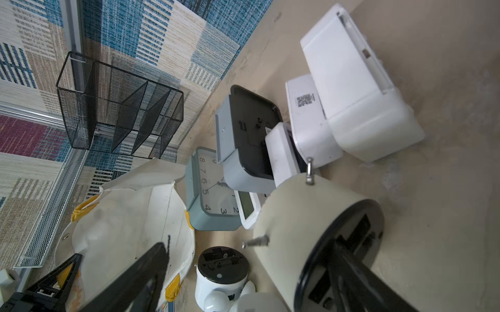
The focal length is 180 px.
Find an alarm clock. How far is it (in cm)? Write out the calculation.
Location: (211, 198)
Edge pixels: (203, 147), (216, 230)
Size in the image = √((216 − 203)² + (230 − 147)²) = 84 px
True size ≈ 15.0 cm
Distance = focal length × true size ÷ size in the image = 180 × 15.0 ÷ 84 = 32.1 cm
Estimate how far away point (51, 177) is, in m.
0.657
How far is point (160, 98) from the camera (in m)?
0.680
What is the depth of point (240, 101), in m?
0.258
